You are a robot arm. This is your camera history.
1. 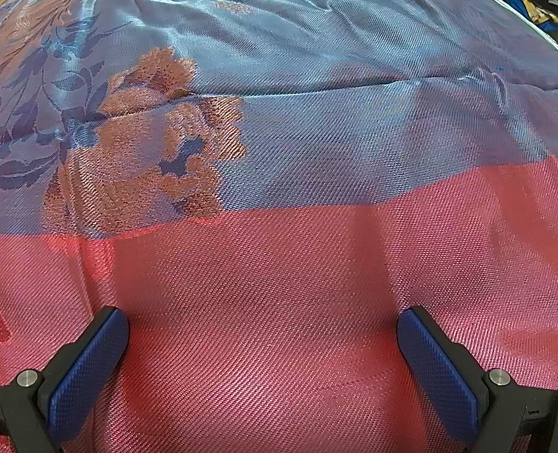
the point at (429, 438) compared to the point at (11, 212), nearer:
the point at (429, 438)
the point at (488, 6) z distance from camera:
21.5 centimetres
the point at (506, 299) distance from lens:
8.5 centimetres
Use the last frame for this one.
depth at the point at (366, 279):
9.2 centimetres
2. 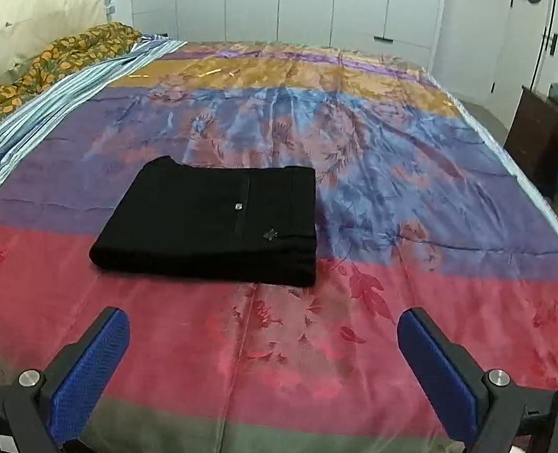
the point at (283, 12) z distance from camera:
189.0 centimetres
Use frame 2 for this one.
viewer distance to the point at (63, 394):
6.1 centimetres
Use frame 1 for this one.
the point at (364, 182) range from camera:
10.9 centimetres
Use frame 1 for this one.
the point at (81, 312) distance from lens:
8.5 centimetres
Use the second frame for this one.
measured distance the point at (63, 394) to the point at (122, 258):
35.3 centimetres
